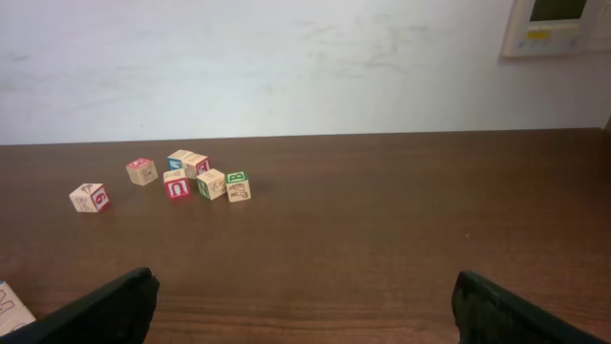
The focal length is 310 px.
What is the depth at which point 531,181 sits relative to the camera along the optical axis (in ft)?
1.477

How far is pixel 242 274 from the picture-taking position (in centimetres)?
31.9

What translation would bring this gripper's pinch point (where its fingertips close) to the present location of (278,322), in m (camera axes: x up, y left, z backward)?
(-0.098, 0.021, -0.175)

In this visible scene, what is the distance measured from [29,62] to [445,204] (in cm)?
75.7

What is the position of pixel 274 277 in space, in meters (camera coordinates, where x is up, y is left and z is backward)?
(-0.108, 0.029, -0.314)

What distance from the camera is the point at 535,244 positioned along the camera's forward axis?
0.340m

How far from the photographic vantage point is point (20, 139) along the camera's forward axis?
2.130 ft

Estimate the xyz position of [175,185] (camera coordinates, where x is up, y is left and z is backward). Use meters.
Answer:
(-0.021, 0.181, -0.440)

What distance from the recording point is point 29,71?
0.579 metres

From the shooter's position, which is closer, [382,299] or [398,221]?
[382,299]

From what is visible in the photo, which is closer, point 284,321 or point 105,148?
point 284,321

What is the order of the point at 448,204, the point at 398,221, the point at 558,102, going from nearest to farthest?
the point at 398,221 < the point at 448,204 < the point at 558,102

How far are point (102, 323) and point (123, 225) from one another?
0.375 meters

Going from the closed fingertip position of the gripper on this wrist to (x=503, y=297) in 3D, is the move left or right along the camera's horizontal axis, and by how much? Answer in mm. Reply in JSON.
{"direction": "right", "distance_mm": 48}

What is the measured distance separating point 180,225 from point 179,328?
0.149 metres

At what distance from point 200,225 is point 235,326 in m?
0.156

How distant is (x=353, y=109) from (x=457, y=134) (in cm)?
21.3

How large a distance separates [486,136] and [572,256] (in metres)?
0.323

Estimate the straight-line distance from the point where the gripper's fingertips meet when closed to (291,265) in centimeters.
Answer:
24.1

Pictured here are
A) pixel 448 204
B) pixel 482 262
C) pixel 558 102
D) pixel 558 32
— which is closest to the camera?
pixel 482 262

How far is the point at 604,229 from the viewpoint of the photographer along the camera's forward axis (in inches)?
13.99

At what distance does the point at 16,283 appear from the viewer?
32.0 centimetres

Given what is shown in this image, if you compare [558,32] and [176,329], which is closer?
[176,329]

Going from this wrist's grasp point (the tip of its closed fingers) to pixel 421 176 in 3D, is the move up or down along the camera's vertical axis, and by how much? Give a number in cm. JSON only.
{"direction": "up", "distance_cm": 2.7}

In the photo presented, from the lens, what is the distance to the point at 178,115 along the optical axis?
61.6cm

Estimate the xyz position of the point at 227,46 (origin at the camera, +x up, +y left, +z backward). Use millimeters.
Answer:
(221, 134, -549)

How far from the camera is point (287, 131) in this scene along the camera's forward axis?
24.79 inches
